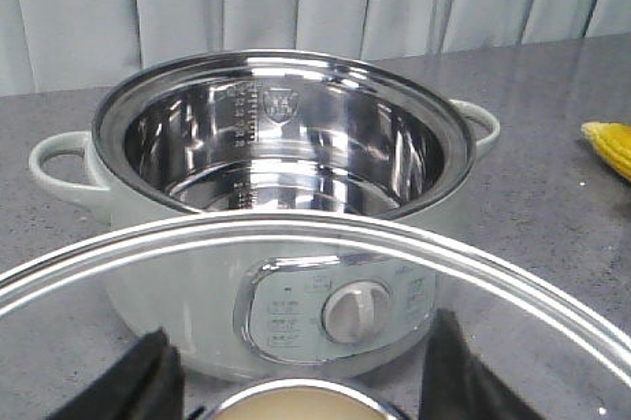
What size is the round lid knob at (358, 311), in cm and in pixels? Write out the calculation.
Real size: about 3.6 cm
Endpoints: (323, 311), (388, 311)
Size in pixels = 388 - 323 = 65 px
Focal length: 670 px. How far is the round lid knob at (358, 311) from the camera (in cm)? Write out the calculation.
Depth = focal length * real size / size in pixels = 670 * 3.6 / 65 = 37.1 cm
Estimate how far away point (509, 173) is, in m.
0.664
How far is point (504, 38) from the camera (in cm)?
96.7
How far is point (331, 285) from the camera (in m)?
0.342
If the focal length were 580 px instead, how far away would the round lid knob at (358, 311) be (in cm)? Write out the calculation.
Depth = focal length * real size / size in pixels = 580 * 3.6 / 65 = 32.1 cm
